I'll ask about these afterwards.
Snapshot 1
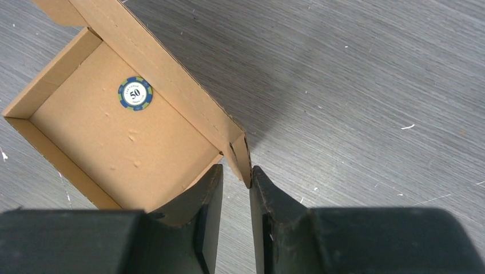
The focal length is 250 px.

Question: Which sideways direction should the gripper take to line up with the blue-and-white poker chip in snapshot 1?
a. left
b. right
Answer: a

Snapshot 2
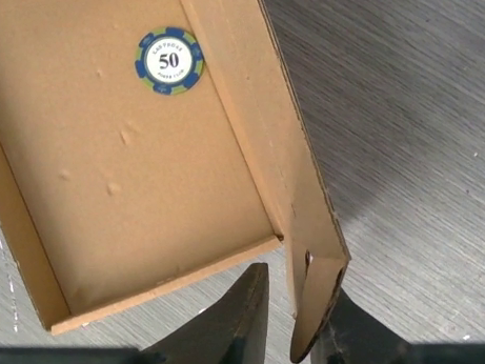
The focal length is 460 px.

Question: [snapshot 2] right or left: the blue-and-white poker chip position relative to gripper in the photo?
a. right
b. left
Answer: b

